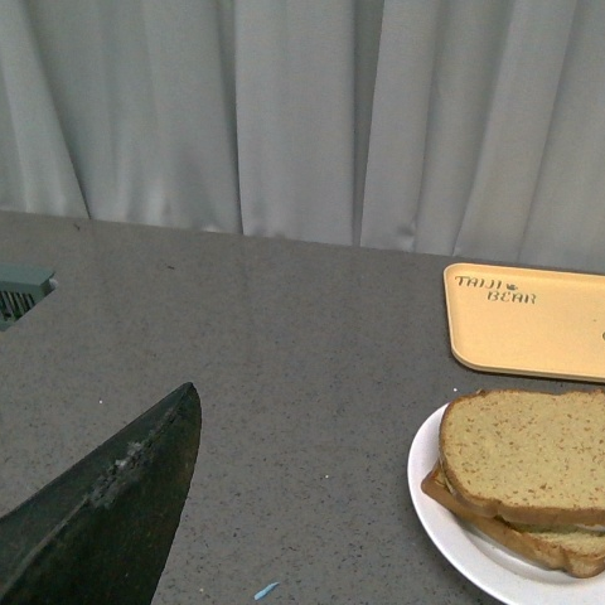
Operator: From the tips of the fingers, how far is it to the plate near (514, 582)? Give it in cm. Round it.
Robot: About 28 cm
